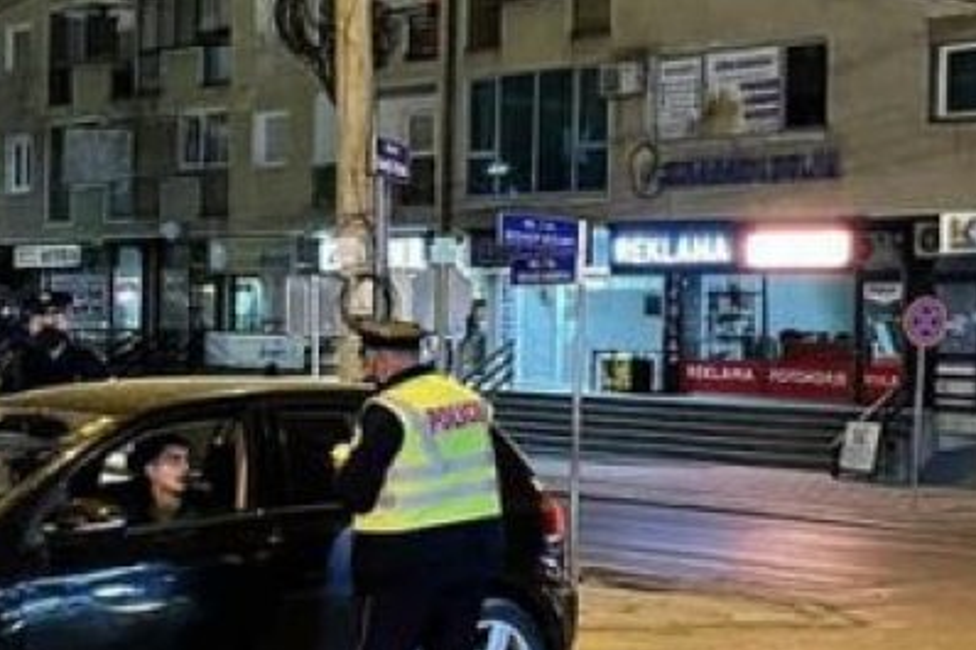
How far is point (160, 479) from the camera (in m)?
8.102
